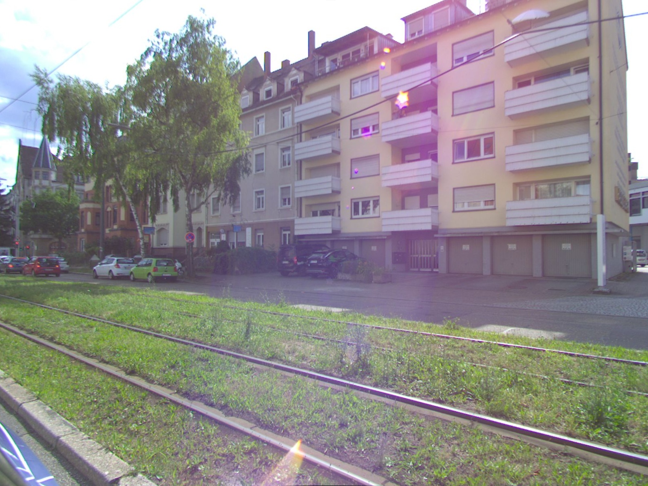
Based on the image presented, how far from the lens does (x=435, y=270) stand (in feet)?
85.7

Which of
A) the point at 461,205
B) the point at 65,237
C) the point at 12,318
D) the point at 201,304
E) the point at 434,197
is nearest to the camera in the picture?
the point at 12,318

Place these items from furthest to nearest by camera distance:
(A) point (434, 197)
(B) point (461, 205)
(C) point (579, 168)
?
1. (A) point (434, 197)
2. (B) point (461, 205)
3. (C) point (579, 168)

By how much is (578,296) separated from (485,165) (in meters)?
10.5

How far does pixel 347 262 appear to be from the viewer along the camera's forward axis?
2367cm

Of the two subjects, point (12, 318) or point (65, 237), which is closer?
point (12, 318)

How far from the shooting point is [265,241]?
34.5 m

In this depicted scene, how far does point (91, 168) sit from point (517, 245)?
94.0 ft

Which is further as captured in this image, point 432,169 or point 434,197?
point 434,197

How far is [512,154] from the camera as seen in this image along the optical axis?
20533 millimetres

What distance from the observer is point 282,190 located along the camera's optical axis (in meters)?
33.6

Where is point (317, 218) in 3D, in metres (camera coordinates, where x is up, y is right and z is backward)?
(1.76, -0.49, -29.41)

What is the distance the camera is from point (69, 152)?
25.1 metres

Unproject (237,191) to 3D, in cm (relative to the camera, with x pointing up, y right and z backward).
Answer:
(335, -576, -2702)

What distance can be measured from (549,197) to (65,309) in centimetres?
2017

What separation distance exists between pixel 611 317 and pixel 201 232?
37942 millimetres

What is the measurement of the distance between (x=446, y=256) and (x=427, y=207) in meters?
3.88

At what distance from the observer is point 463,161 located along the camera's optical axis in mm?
23292

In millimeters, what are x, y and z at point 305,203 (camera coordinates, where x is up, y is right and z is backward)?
(2999, -1385, -31590)

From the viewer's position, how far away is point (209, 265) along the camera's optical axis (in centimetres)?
3248

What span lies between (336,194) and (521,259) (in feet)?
43.1

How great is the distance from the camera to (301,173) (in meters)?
32.0

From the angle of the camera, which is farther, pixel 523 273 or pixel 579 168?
pixel 523 273
